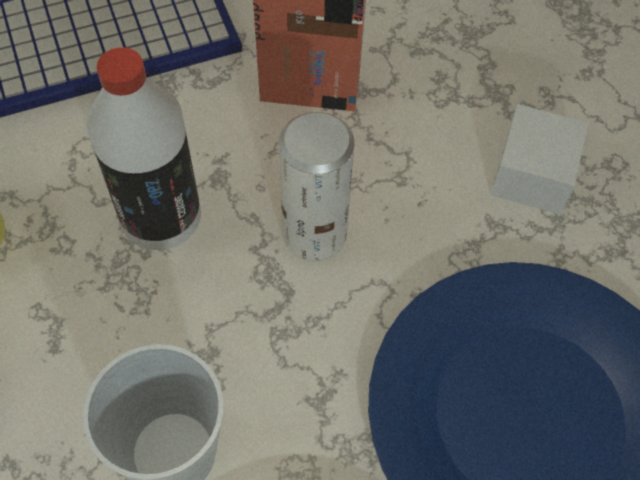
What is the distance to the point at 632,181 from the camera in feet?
2.476

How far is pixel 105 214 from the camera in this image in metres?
0.729

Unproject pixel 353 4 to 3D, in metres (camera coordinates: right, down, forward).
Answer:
(0.026, -0.181, 0.672)

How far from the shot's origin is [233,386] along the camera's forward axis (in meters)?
0.657

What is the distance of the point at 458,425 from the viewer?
641mm

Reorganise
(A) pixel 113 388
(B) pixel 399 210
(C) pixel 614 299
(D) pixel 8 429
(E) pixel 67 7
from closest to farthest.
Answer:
(A) pixel 113 388, (D) pixel 8 429, (C) pixel 614 299, (B) pixel 399 210, (E) pixel 67 7

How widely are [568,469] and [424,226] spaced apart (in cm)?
22.3

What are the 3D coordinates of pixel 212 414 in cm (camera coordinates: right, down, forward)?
(-7.3, 11.9, 59.3)

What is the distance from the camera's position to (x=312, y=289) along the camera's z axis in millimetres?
698

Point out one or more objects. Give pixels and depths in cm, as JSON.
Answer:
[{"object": "cup", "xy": [155, 414], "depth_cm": 63.4}, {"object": "bottle", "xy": [143, 153], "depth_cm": 59.9}]

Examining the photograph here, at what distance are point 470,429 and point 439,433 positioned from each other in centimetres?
2.3

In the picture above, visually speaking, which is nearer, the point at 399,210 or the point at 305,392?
the point at 305,392

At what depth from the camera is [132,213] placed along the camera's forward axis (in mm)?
667

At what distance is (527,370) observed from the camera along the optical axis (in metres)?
0.663

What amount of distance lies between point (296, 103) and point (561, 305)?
0.958ft

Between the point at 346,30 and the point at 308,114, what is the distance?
0.383 ft

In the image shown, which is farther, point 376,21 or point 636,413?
point 376,21

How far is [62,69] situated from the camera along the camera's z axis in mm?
784
